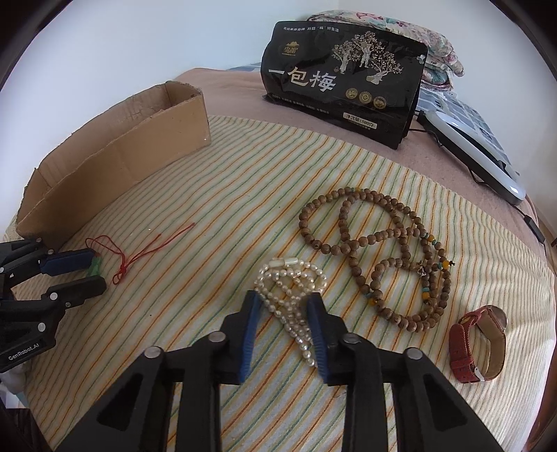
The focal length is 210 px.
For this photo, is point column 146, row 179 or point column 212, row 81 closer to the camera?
Pretty sure it's point column 146, row 179.
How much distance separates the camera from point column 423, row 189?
Point column 423, row 189 sits about 17.9 centimetres away.
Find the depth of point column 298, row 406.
That's 9.0 centimetres.
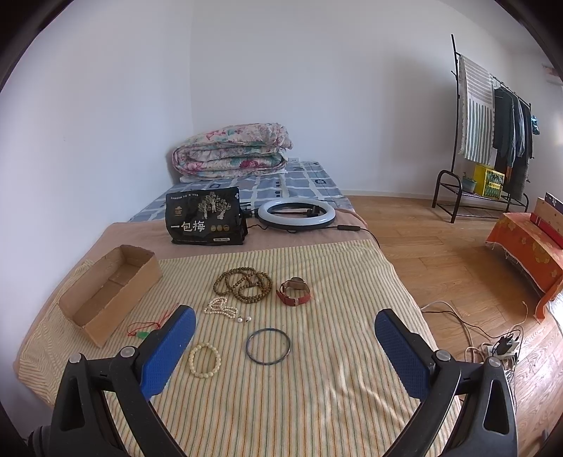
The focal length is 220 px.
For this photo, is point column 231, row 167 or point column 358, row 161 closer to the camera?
Pretty sure it's point column 231, row 167.
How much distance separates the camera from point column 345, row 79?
Point column 345, row 79 sits about 129.8 centimetres away.
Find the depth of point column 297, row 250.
That's 53.9 centimetres.
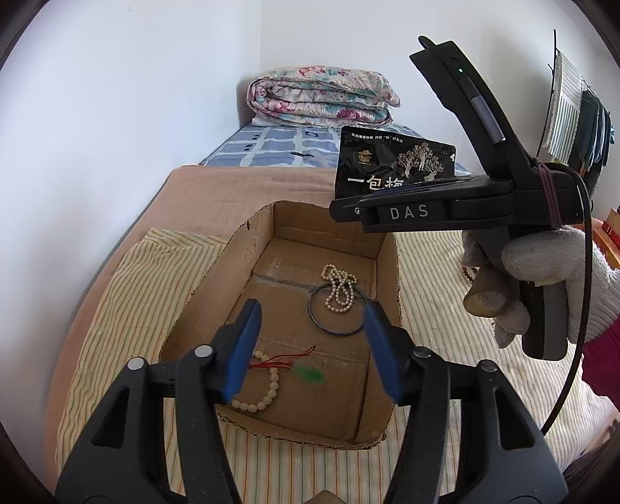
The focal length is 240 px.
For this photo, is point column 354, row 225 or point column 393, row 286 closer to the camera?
Pretty sure it's point column 393, row 286.
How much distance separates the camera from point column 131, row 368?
Point column 131, row 368 sits about 5.8 centimetres away.
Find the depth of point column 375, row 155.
That's 40.3 centimetres.
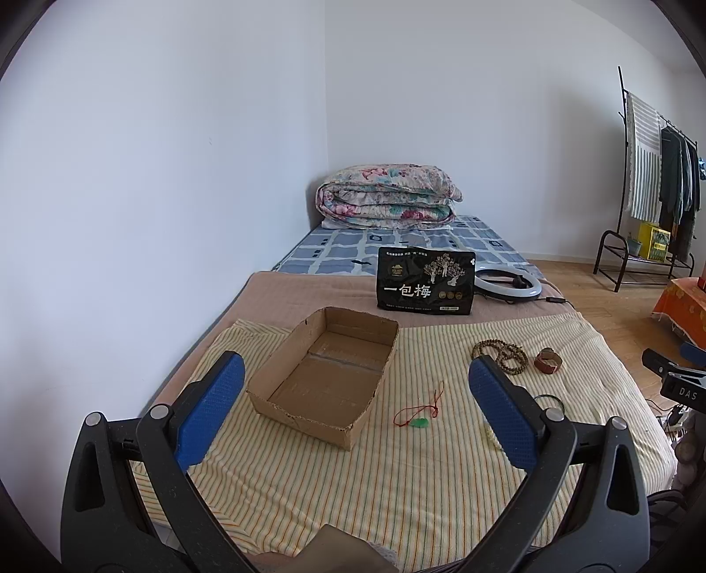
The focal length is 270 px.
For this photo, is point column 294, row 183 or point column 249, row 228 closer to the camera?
Pretty sure it's point column 249, row 228.
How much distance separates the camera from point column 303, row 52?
Point column 303, row 52 sits about 100.4 centimetres away.
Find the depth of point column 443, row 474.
That's 27.3 centimetres.
